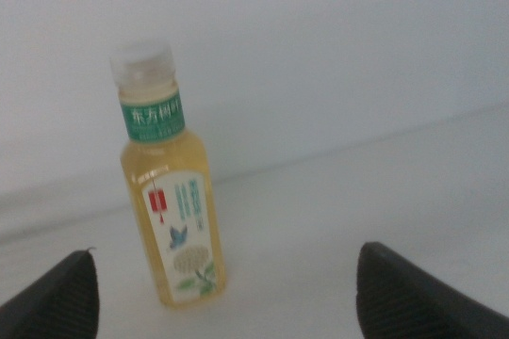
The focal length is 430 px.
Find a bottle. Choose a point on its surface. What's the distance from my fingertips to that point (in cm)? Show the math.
Where the fingertips would meet: pixel (226, 280), depth ≈ 11.9 cm
Bottle: pixel (170, 179), depth ≈ 29.6 cm
Forward = object depth − fingertip depth = 29.6 − 11.9 = 17.7 cm
Right of the fingertips ≈ -3.4 cm
Down from the fingertips ≈ -2.4 cm
Total distance = √(forward² + right² + down²) = √(17.7² + (-3.4)² + (-2.4)²) = 18.2 cm
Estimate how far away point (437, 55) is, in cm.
50.5
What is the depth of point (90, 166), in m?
0.465
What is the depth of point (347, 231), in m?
0.420
